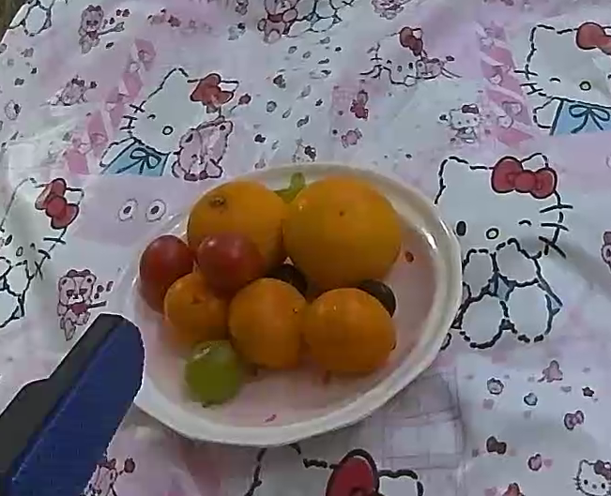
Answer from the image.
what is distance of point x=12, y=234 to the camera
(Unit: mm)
403 millimetres
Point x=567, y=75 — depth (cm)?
38.1 centimetres
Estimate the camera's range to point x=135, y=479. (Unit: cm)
27.6 centimetres
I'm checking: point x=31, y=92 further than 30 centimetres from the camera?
Yes
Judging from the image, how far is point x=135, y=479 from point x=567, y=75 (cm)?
38.8 centimetres
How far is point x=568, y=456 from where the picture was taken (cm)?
21.9 centimetres
